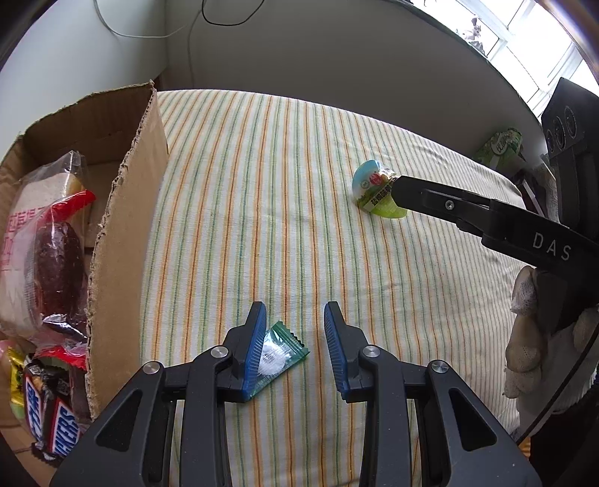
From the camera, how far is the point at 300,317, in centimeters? 13.0
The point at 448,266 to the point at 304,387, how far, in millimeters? 159
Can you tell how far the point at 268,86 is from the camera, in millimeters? 509
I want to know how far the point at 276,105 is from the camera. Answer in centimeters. 20.1
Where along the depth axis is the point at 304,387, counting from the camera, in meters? 0.113
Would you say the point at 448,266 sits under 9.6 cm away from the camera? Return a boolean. False
